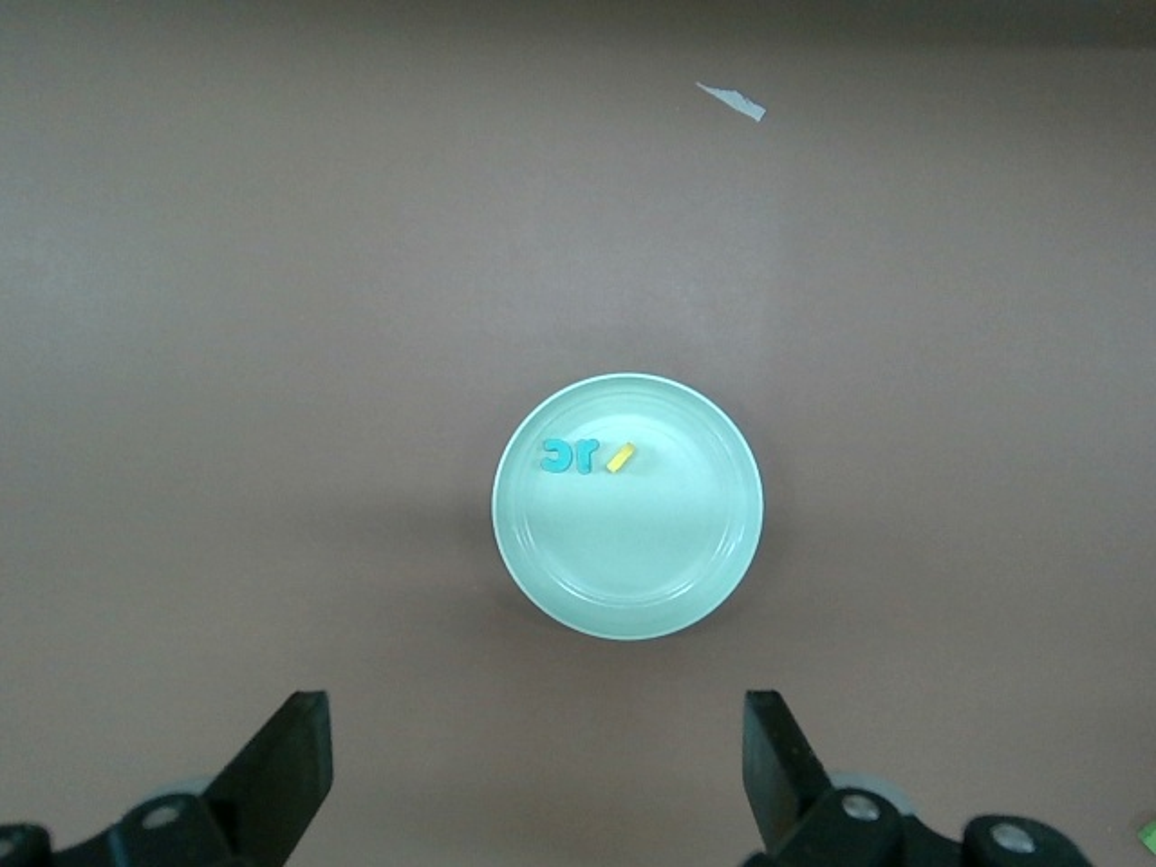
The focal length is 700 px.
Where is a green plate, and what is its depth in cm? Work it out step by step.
Location: (633, 551)
Edges: (492, 506), (763, 506)
Span in pixels = 763 - 492 = 271 px
Real span ≈ 19.8 cm
Distance from the camera = focal length · real span / span in pixels = 700 · 19.8 / 271 = 51.1 cm
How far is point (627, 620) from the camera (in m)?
0.526
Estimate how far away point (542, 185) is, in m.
0.522
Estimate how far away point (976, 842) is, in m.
0.096
